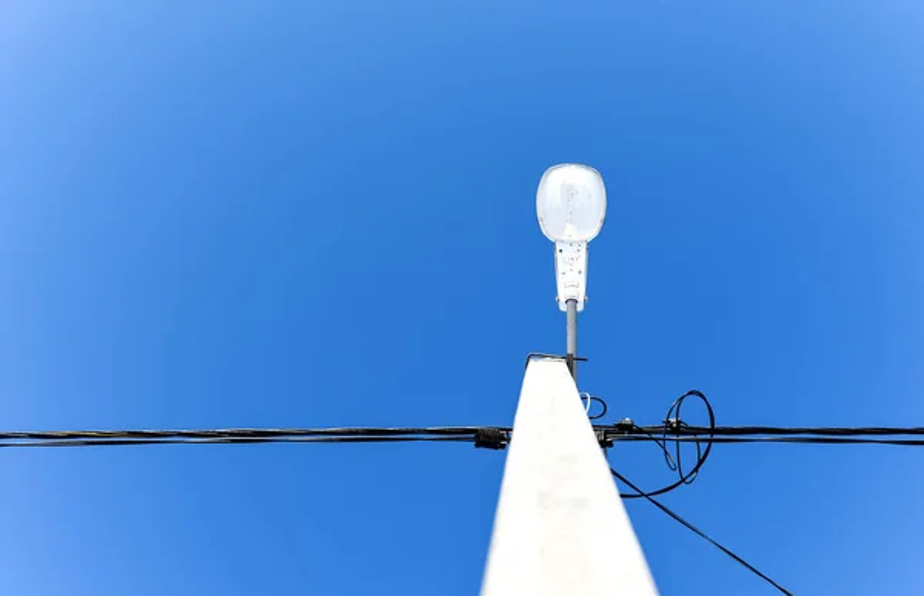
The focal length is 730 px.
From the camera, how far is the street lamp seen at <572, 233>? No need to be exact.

209 cm

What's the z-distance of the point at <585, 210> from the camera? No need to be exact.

210 cm

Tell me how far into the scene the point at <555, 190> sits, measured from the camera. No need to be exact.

211 cm

